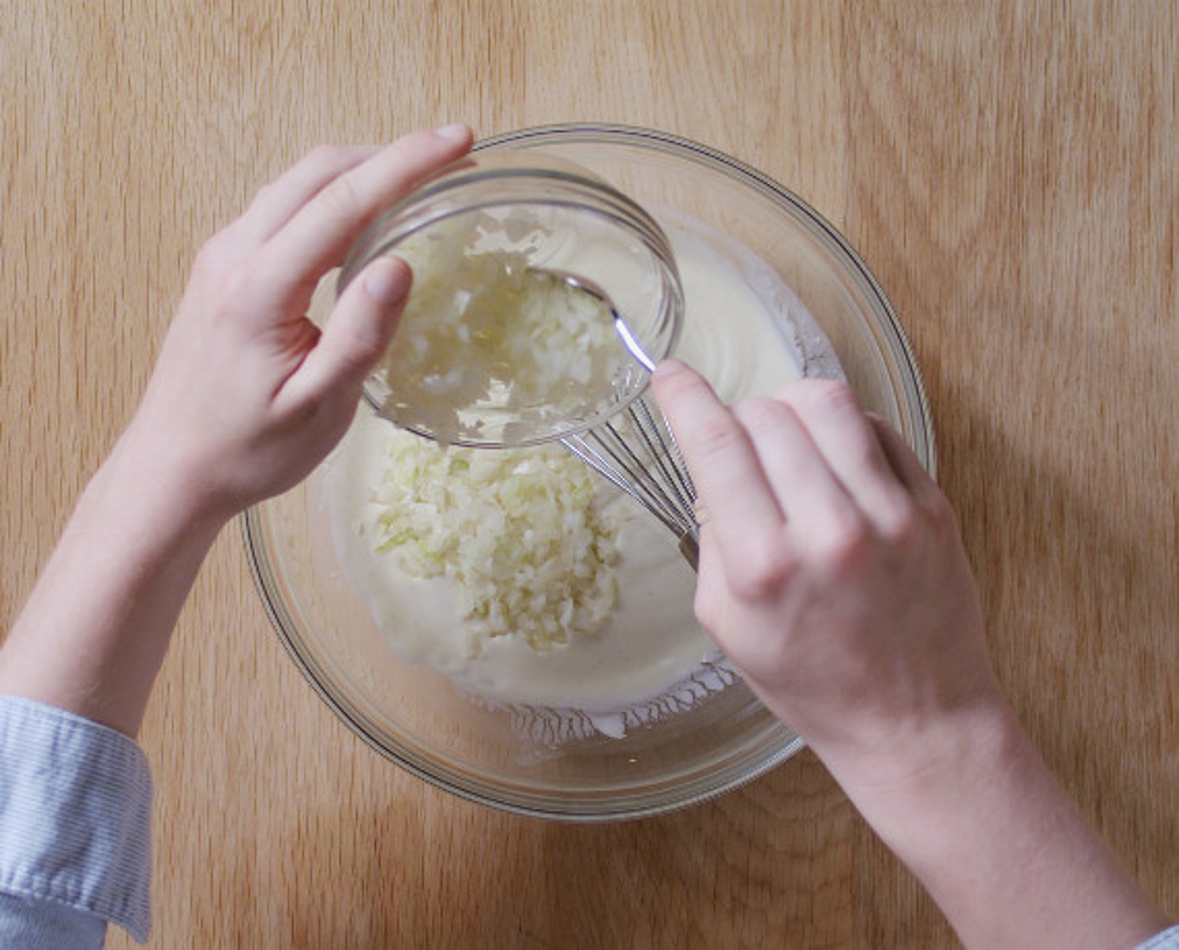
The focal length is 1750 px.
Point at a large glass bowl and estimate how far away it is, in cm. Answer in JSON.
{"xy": [524, 739], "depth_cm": 66.7}
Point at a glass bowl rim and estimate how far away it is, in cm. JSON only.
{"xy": [724, 775], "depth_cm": 63.9}
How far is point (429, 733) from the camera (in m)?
0.673
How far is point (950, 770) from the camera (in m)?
0.554
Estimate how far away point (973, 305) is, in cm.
66.9
